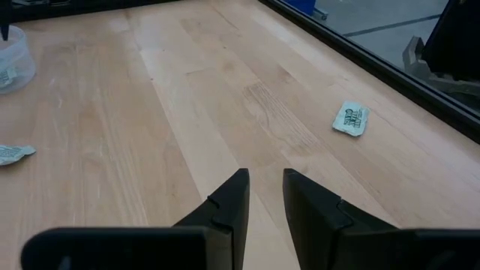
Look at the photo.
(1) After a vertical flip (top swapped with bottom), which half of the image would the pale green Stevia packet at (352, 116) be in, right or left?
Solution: Right.
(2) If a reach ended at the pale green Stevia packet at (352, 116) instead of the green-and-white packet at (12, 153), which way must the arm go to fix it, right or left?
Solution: Left.
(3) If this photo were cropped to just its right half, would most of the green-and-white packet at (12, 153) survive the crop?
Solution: No.
